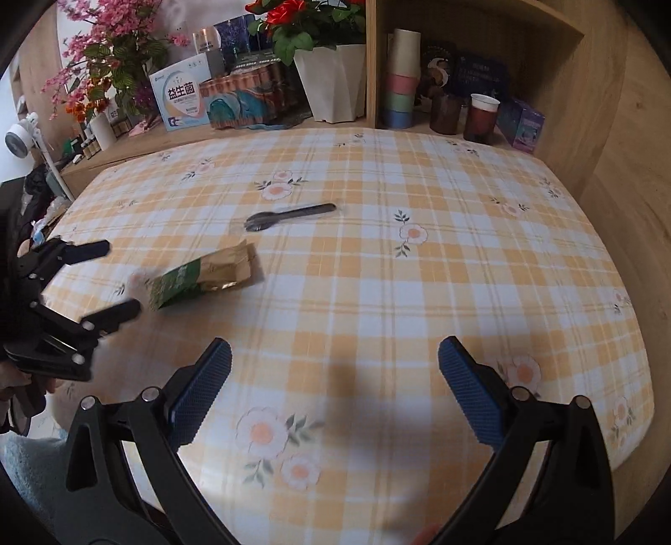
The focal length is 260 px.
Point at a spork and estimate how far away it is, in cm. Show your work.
Pixel: (289, 216)
Edges: (244, 225), (332, 203)
Size in pixels = √((332 - 244)² + (225 - 203)²) = 91 px
True size ≈ 10.4 cm
Depth = focal length × true size / size in pixels = 260 × 10.4 / 91 = 29.7 cm
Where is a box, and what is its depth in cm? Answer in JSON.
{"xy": [180, 97], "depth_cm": 55.7}
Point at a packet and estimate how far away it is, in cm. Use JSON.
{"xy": [206, 276], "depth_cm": 22.2}
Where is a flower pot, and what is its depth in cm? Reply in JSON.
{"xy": [331, 79], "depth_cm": 42.8}
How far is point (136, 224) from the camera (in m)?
0.30
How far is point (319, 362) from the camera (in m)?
0.18
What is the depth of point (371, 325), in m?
0.20
